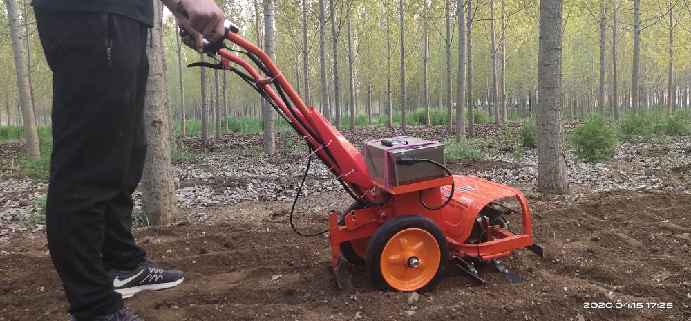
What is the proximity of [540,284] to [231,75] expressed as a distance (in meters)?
26.5

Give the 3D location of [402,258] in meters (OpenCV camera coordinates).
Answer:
(0.34, 0.58, 2.65)

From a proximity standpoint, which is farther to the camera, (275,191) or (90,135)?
(275,191)

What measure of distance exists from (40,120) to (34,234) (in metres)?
48.1

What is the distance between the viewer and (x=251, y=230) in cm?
416

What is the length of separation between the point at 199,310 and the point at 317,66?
27596 millimetres

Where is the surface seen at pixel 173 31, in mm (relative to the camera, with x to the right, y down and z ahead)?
(-8598, -6453, 22297)

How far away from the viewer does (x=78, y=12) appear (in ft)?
5.62

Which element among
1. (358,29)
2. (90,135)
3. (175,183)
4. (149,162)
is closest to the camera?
(90,135)

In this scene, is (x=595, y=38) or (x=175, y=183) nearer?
(x=175, y=183)

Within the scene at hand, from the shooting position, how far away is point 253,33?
852 inches

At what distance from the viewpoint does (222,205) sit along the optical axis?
18.3 ft

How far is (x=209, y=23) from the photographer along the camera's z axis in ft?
6.54

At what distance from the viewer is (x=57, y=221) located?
5.61ft

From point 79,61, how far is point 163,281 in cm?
149

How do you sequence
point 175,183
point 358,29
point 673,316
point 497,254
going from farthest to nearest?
1. point 358,29
2. point 175,183
3. point 497,254
4. point 673,316

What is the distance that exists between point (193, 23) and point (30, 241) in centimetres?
335

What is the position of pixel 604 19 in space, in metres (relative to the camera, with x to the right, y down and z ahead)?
(9.47, -5.16, 16.25)

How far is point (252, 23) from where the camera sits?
19250 mm

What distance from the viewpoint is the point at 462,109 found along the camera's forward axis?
462 inches

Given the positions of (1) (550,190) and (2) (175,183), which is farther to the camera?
(2) (175,183)

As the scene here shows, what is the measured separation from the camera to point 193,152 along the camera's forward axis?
39.2ft

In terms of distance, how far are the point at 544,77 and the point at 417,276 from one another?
3.92m
